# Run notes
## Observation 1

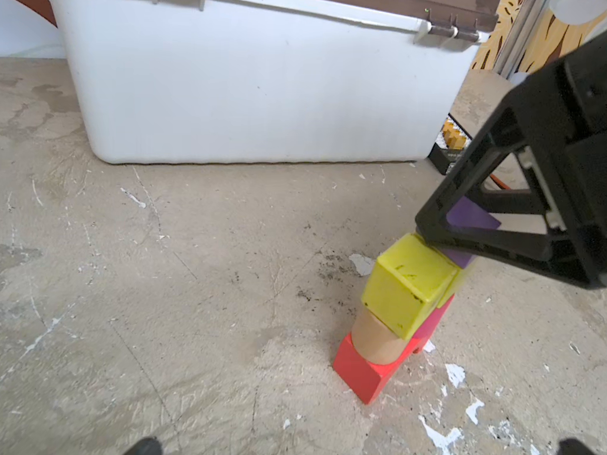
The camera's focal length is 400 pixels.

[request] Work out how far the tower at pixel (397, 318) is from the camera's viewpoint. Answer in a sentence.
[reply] The z-distance from the camera to the tower at pixel (397, 318) is 6.9 in.
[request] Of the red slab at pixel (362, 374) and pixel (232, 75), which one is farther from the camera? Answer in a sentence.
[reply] Of pixel (232, 75) and the red slab at pixel (362, 374), the more remote from the camera is pixel (232, 75).
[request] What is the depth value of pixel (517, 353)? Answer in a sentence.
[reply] From the viewpoint of this photo, pixel (517, 353) is 10.3 in away.
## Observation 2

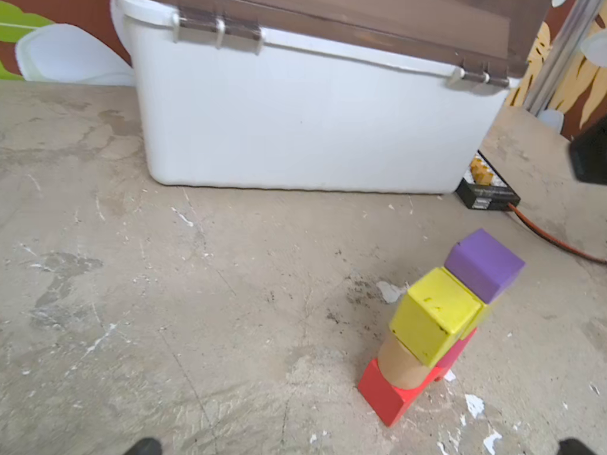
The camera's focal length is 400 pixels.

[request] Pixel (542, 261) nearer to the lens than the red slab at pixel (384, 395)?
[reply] no
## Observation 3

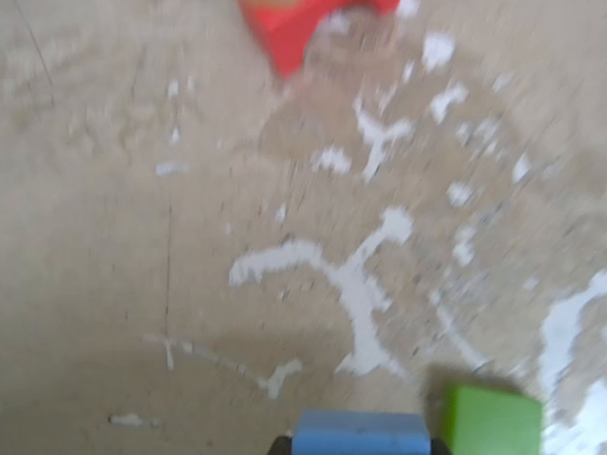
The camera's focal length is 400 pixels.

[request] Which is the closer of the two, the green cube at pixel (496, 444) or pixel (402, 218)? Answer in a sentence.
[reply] Between the green cube at pixel (496, 444) and pixel (402, 218), the one more in the foreground is the green cube at pixel (496, 444).
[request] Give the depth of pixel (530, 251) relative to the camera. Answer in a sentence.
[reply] Looking through the camera, pixel (530, 251) is about 5.5 in away.
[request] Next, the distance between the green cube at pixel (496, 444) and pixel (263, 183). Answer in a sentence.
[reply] Pixel (263, 183) lies at a distance from the green cube at pixel (496, 444) of about 4.7 in.
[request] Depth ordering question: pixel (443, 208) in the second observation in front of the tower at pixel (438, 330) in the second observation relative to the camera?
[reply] no
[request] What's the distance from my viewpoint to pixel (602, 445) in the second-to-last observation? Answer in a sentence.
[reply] The z-distance from the camera to pixel (602, 445) in the second-to-last observation is 9.5 in.
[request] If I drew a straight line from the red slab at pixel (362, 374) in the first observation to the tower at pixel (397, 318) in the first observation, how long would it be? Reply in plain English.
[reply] Straight-line distance, the red slab at pixel (362, 374) in the first observation to the tower at pixel (397, 318) in the first observation: 2.0 in.
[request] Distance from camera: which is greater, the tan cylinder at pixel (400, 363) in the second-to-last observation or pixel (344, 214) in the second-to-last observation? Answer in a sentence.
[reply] Comparing the tan cylinder at pixel (400, 363) in the second-to-last observation with pixel (344, 214) in the second-to-last observation, the object at greater depth is pixel (344, 214) in the second-to-last observation.
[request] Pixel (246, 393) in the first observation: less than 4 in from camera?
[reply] no
